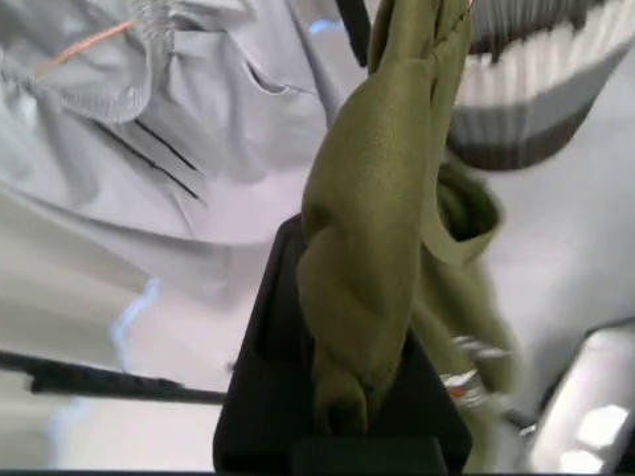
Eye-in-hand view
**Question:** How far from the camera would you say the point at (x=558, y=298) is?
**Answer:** Roughly 101.1 cm.

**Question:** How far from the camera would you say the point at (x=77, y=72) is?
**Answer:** Roughly 41.2 cm.

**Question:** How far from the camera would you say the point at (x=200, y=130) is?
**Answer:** Roughly 48.2 cm.

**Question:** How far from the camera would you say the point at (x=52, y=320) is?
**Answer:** Roughly 118.5 cm.

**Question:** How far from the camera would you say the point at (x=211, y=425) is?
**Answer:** Roughly 116.9 cm.

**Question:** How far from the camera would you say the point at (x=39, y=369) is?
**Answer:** Roughly 47.6 cm.

